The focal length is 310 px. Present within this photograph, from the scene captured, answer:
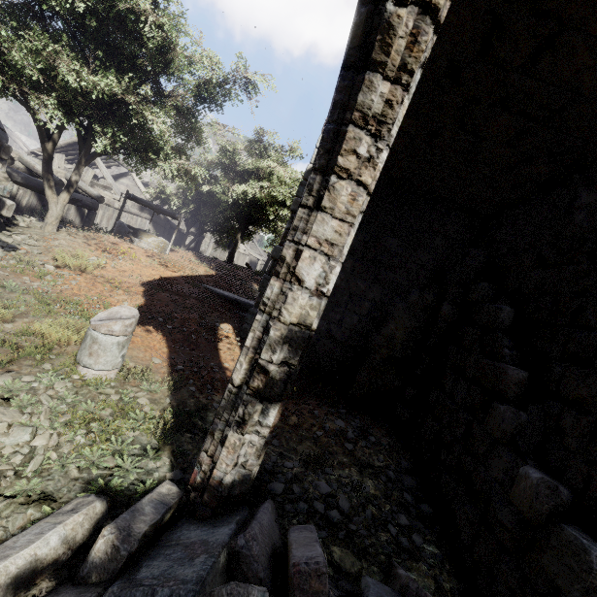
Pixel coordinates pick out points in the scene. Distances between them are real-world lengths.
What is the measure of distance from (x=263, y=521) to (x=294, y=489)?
1.09 meters

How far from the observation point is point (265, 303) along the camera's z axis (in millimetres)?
2764

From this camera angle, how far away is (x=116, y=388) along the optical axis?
13.8 ft

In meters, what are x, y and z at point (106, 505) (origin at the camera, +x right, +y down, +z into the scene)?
(-1.62, 1.75, 2.62)

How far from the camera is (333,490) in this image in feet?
12.9

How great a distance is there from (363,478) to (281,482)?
1.30m

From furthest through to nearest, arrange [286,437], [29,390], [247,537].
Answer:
[286,437], [29,390], [247,537]

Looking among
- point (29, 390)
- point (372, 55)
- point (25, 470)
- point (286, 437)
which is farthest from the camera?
point (286, 437)

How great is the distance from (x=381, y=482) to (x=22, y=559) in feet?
12.8

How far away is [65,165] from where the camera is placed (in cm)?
1897

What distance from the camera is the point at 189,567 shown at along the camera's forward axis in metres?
2.02

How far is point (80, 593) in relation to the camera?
1944mm

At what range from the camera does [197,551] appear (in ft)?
7.18

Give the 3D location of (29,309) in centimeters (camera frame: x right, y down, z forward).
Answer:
(-450, 18, 526)

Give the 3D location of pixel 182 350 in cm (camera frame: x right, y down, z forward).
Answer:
(-220, 100, 595)

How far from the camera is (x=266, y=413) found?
107 inches

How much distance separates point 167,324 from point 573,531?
6.66 m

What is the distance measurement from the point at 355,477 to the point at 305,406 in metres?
1.60

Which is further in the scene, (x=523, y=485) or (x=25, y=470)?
(x=523, y=485)

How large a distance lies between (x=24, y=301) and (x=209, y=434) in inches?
190

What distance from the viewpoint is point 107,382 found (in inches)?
164

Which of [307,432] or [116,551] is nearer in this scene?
[116,551]

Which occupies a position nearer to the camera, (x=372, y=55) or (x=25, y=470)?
(x=372, y=55)
